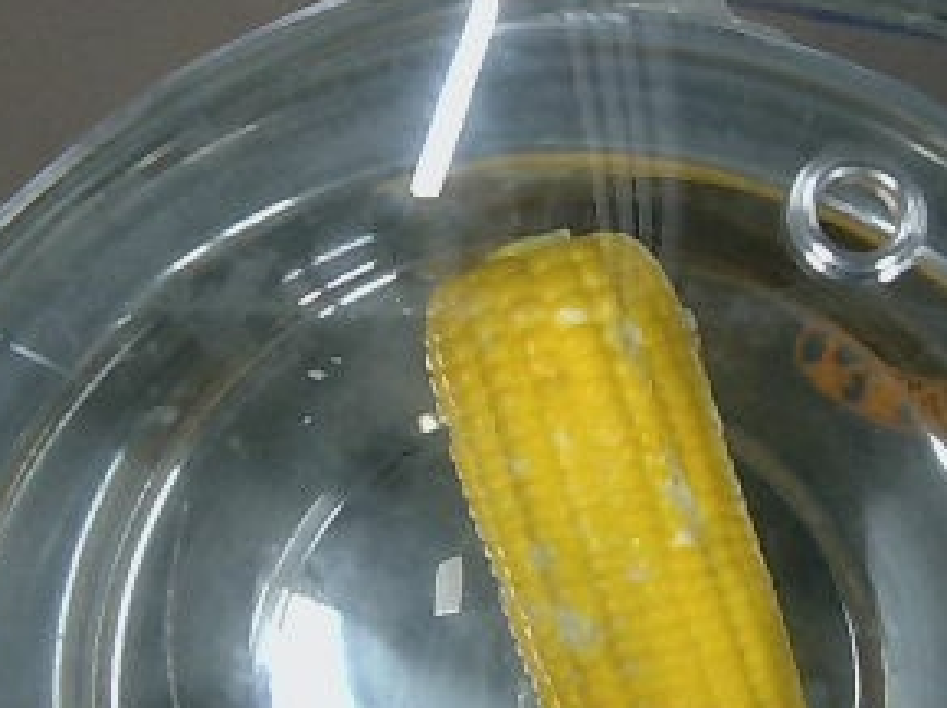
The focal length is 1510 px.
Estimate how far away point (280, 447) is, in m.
0.274
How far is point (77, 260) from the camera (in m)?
0.207
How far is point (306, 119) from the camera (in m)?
0.215
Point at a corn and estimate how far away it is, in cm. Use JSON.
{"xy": [561, 345], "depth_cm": 26.8}
